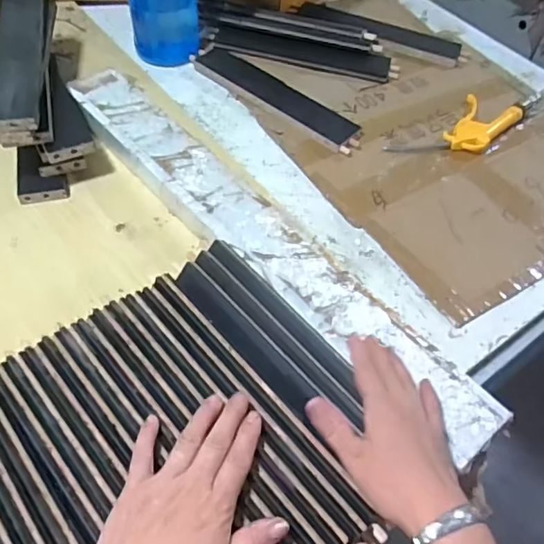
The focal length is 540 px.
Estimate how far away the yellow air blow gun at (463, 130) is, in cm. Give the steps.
Endpoints: (382, 149), (528, 104)
Actual size ≈ 22.0 cm
Size in the image = sqrt((528 - 382)^2 + (149 - 104)^2) = 153 px
Depth = focal length * actual size / size in the image = 540 * 22.0 / 153 = 77.6 cm
